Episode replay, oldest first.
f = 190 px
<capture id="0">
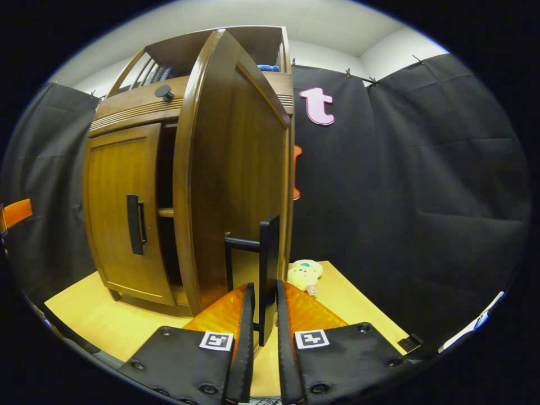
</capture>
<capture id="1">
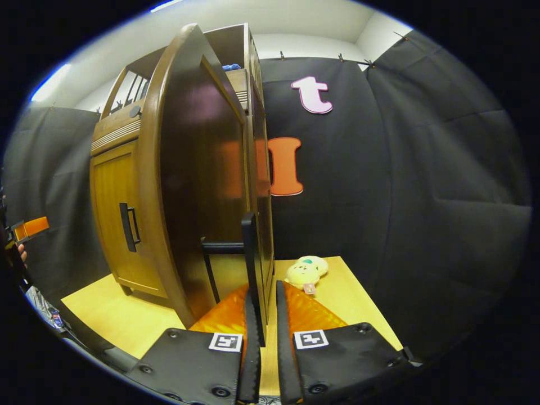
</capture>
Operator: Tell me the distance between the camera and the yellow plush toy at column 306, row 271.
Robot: approx. 61.6 cm
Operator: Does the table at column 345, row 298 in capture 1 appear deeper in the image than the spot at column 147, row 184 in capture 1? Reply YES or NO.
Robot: YES
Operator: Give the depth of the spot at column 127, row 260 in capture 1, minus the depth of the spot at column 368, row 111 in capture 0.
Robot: -46.1 cm
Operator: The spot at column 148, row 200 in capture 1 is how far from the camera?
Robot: approx. 9.8 cm
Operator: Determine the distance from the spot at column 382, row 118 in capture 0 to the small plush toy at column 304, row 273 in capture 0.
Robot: approx. 107.5 cm
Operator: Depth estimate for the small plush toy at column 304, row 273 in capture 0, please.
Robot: approx. 64.4 cm
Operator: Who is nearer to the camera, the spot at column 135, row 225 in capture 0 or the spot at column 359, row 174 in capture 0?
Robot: the spot at column 135, row 225 in capture 0
